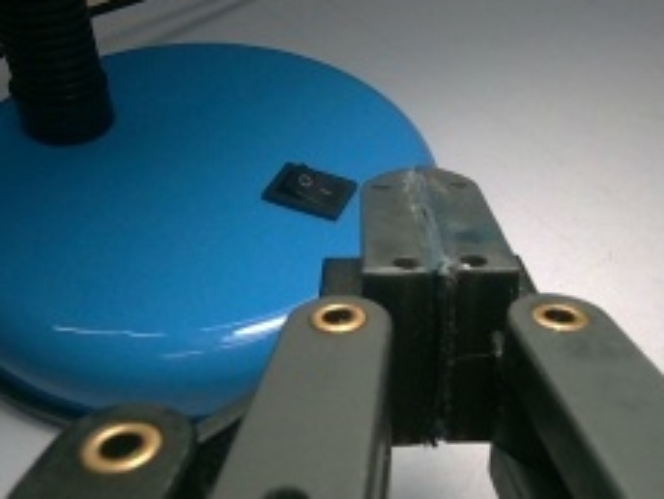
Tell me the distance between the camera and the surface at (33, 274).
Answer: 149 mm, roughly.
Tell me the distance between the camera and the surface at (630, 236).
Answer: 197 mm, roughly.
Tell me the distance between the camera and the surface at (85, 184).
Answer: 170 mm, roughly.
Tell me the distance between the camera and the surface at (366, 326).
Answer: 76 mm, roughly.
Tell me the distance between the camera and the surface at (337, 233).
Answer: 161 mm, roughly.
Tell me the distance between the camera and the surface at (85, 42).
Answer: 170 mm, roughly.
